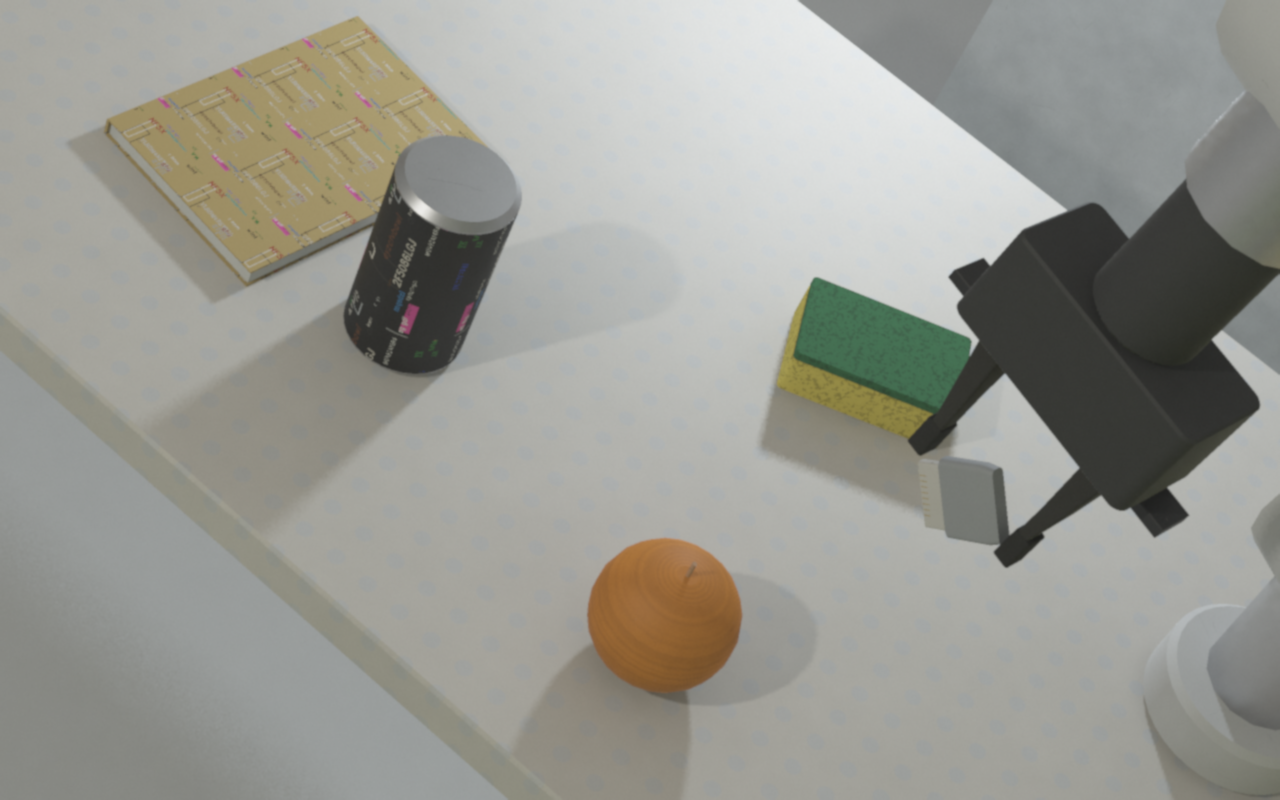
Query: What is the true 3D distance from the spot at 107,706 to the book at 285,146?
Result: 81 cm
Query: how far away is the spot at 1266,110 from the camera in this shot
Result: 86 cm
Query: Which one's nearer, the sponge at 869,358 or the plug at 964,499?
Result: the plug
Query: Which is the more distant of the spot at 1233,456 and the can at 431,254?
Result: the spot at 1233,456
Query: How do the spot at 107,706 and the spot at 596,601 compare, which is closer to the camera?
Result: the spot at 596,601
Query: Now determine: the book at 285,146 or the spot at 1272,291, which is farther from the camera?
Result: the spot at 1272,291
